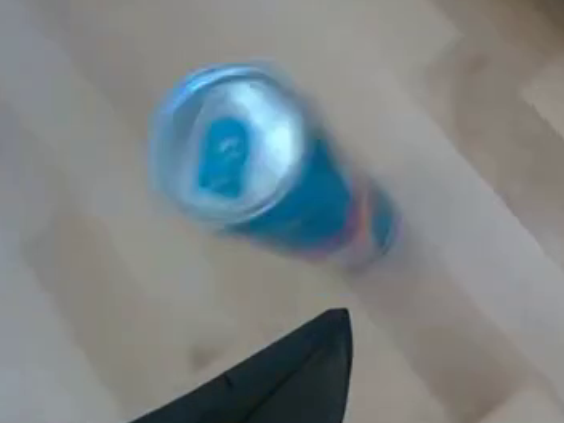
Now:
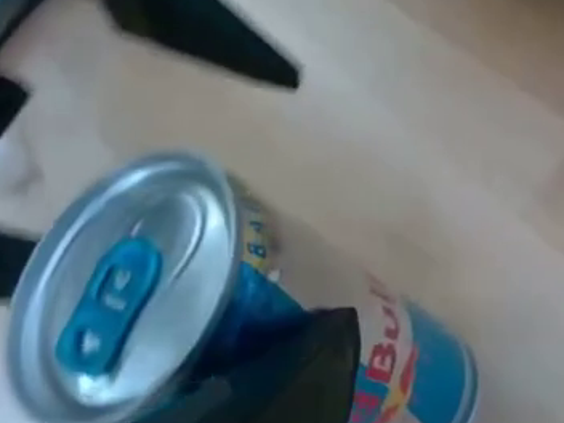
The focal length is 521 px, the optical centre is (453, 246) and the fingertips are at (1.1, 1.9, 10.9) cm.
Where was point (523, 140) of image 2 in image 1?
[412, 29]
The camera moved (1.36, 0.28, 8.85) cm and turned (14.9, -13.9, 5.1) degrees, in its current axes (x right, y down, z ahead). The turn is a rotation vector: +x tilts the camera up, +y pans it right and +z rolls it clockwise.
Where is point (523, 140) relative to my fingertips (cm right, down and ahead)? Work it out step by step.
In image 1: (412, 29)
Lens distortion: small
Corrected for the turn = (412, 29) rotated by (-14.9, 13.9, -5.1) degrees = (526, 174)
Disparity in y = 174 - 140 = 34 px
Pixels from centre = 174 - 246 = -72 px
Depth = (focal length * move down - pixels from centre * move ahead) / disparity = (521 * 0.28 - (-72) * 8.85) / 34 = (145.88 - (-637.2)) / 34 = 783.08 / 34 = 23.0 cm
Right of the camera = (x - centre x) * depth / focal length = (523 - 453) * 23.0 / 521 = 3.1 cm
Down from the camera = (y - centre y) * depth / focal length = (140 - 246) * 23.0 / 521 = -4.7 cm
From the fingertips = (right, down, depth) - fingertips = (3.1, -4.7, 23.0) - (1.1, 1.9, 10.9) = (2.0, -6.6, 12.1) cm
If I closed now, would that point be between the fingertips? no
